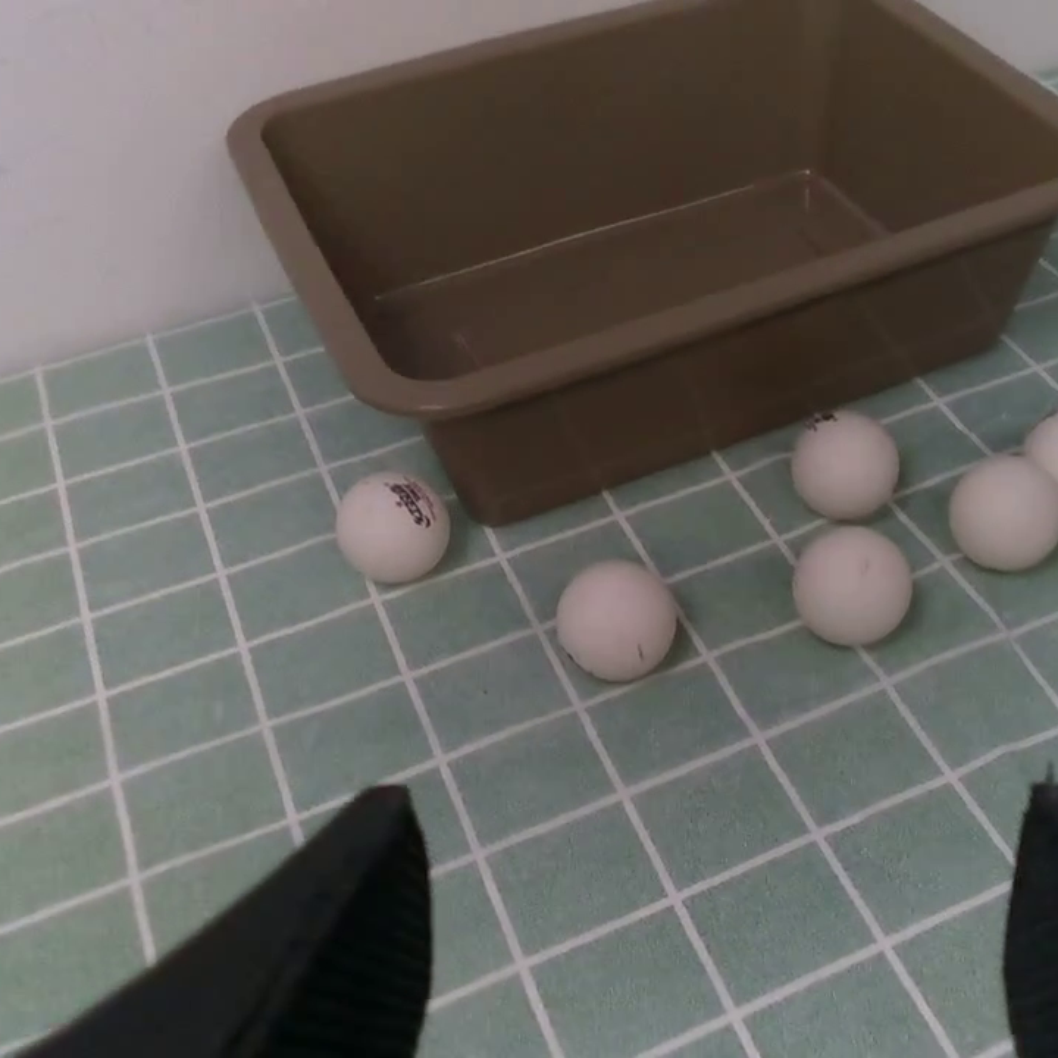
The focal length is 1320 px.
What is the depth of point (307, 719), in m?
0.441
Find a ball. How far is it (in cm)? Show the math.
Location: (850, 570)
Edges: (792, 586), (911, 586)
Apparent span = 911 - 792 = 119 px
Real span ~ 3.9 cm
Depth = focal length * real span / apparent span = 1320 * 3.9 / 119 = 43.3 cm
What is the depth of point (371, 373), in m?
0.425
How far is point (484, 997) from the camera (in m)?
0.371
